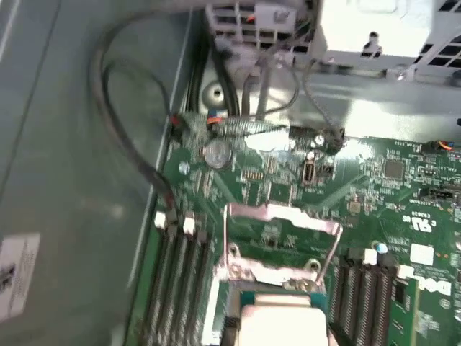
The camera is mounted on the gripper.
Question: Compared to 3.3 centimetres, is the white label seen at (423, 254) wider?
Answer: no

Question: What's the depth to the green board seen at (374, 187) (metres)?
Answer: 0.195 metres

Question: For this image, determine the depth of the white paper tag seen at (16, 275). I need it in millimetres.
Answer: 101 millimetres

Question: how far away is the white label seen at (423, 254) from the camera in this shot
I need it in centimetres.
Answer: 18.4 centimetres

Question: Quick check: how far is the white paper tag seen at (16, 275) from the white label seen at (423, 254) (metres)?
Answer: 0.220 metres

